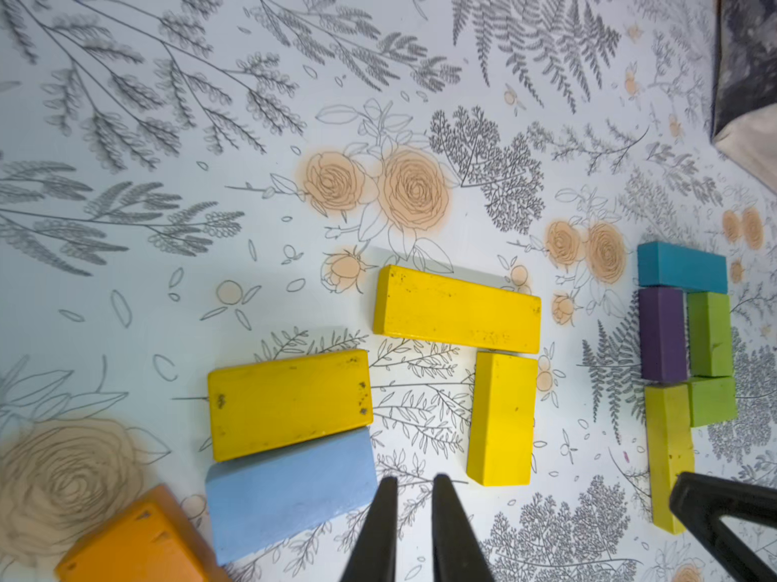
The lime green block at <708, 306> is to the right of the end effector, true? Yep.
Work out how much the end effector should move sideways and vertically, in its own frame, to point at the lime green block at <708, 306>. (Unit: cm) Right 22.7 cm, down 3.2 cm.
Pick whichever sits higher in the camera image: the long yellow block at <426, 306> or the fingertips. The long yellow block at <426, 306>.
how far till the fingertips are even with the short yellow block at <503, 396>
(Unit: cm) 7.0 cm.
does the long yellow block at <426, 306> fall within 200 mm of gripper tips Yep.
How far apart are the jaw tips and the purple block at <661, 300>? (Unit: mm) 227 mm.
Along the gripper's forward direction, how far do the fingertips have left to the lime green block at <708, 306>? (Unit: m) 0.165 m.
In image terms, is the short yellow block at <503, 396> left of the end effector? Nope.
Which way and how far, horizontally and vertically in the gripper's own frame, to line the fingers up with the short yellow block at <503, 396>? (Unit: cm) Right 4.8 cm, down 3.1 cm.
